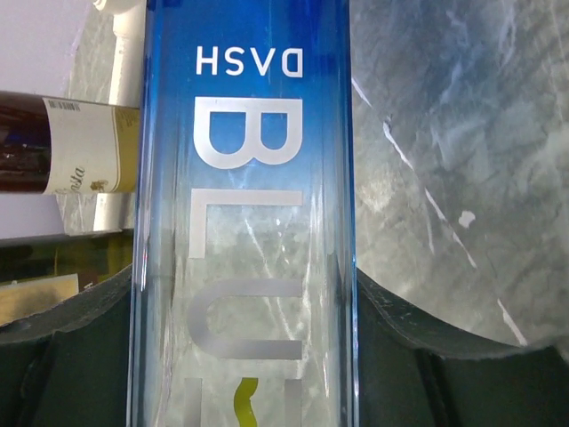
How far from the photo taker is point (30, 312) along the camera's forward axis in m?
0.268

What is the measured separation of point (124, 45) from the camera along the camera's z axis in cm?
34.7

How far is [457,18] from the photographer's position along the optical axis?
0.567 feet

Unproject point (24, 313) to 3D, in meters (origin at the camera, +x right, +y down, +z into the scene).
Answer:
(-0.187, 0.072, 0.266)

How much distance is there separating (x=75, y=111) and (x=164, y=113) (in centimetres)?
21.6

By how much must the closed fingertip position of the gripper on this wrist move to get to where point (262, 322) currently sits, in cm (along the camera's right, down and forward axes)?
(0.6, 0.9, -5.1)

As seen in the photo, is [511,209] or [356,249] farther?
[356,249]

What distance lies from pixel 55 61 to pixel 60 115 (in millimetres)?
314

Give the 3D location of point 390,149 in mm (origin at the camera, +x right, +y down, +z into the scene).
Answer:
(54, -32, 199)

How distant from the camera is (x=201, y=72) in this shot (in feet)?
0.346

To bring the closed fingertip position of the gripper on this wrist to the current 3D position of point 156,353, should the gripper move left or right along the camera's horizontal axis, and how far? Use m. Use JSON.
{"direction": "left", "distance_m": 0.021}

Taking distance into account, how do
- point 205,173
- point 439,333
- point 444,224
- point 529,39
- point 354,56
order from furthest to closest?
point 354,56
point 444,224
point 529,39
point 205,173
point 439,333

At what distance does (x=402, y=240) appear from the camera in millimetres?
197

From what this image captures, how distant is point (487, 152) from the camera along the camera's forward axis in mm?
168

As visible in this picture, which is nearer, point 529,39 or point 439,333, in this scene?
point 439,333

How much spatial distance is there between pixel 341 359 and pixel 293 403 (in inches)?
0.64

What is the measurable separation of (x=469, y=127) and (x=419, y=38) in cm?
5.1

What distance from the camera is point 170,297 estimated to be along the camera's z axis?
0.098 m

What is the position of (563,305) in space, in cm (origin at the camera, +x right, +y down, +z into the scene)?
(10.8, 3.6, 15.2)

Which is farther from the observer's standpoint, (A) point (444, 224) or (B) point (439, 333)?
(A) point (444, 224)

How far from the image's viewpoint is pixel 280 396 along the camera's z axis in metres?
0.096

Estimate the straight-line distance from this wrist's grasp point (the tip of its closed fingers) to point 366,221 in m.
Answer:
0.085

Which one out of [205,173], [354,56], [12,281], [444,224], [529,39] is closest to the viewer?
[205,173]

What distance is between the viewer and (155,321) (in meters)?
0.097

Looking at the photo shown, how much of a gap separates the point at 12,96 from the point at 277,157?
252mm

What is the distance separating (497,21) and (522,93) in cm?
3.3

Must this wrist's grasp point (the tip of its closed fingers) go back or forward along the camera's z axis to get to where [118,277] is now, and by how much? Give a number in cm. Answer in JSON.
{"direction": "back", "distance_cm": 4.0}
